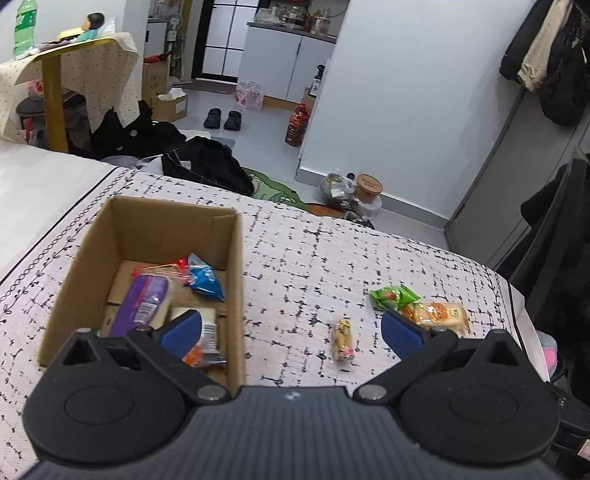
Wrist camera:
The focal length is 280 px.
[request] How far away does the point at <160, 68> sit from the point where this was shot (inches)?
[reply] Maybe 55.7 in.
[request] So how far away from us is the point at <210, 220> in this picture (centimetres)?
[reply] Looks like 29.4 cm.
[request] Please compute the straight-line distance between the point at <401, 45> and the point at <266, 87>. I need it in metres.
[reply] approx 1.597 m
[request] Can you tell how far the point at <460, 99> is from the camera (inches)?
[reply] Roughly 38.7 in from the viewpoint.
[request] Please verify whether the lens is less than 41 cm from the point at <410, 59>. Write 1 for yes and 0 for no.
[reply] 0
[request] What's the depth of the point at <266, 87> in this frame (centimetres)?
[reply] 220.6 cm.
